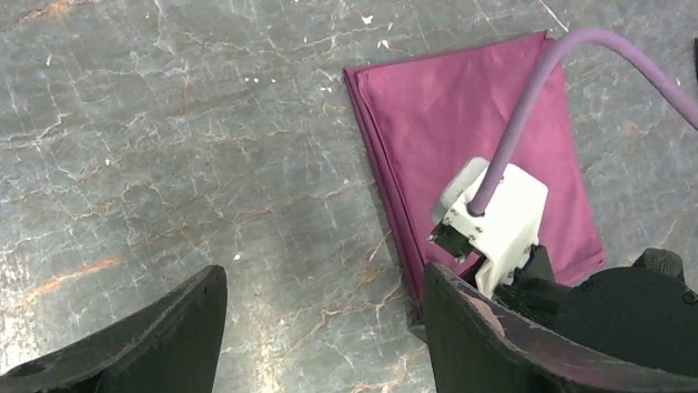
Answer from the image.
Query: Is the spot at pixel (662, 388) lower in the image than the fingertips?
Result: yes
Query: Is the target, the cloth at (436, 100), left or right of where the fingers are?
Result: right
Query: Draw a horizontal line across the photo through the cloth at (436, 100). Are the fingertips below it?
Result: yes
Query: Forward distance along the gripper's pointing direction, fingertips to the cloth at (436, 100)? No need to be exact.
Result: 27 cm
